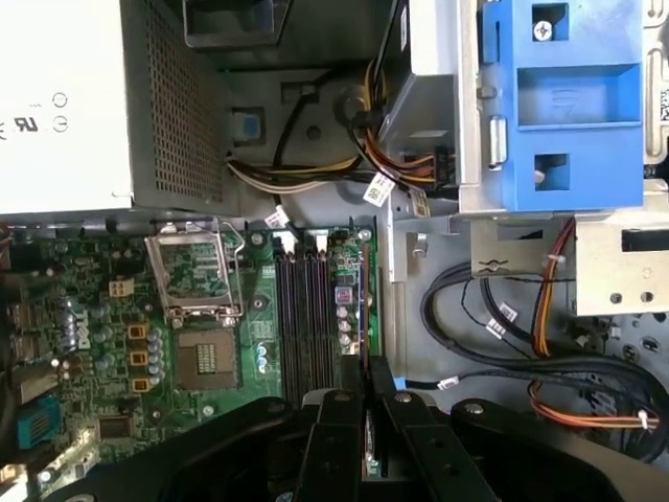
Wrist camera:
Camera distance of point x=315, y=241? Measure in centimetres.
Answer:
26.2 centimetres
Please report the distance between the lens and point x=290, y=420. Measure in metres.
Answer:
0.105 metres
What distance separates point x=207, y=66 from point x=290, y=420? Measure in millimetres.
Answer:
200 millimetres
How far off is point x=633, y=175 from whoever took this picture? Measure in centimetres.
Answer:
12.2 centimetres
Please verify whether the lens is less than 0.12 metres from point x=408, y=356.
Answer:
no
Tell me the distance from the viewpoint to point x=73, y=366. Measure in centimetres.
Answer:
28.2 centimetres
